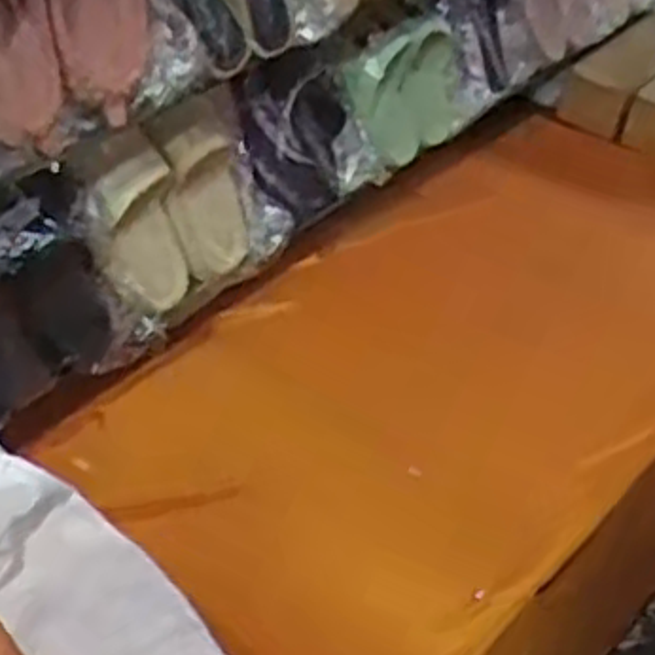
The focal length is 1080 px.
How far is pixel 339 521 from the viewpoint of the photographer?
1907 millimetres

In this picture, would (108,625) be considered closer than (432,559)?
Yes

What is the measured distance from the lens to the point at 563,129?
1781mm

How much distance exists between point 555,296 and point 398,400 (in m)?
0.302

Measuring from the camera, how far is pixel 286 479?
1788 millimetres

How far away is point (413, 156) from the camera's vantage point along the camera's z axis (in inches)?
59.63

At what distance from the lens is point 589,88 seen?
1.792 meters

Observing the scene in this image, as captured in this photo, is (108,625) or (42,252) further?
(42,252)

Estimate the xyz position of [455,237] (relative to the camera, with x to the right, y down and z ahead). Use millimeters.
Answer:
(190, -130, 1703)

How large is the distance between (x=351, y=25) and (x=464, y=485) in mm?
958

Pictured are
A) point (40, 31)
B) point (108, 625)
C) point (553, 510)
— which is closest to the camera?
point (108, 625)

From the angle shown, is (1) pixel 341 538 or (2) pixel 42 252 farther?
(1) pixel 341 538

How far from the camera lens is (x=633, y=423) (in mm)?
1966

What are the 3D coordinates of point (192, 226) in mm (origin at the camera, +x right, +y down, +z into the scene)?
(-148, -107, 1197)

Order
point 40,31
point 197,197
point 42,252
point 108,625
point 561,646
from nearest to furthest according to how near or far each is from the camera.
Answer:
point 108,625
point 40,31
point 42,252
point 197,197
point 561,646

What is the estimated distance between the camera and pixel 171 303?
121.0 centimetres

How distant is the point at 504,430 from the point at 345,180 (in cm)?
73.1

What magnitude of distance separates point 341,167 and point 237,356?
27.0 cm

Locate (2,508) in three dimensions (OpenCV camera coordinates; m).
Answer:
(-0.172, 0.095, 0.554)

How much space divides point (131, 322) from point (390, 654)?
3.400ft

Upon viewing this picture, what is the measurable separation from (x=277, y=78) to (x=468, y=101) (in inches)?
16.90

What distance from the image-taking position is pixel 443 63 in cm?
150.4

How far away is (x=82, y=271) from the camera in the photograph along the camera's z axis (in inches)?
41.21
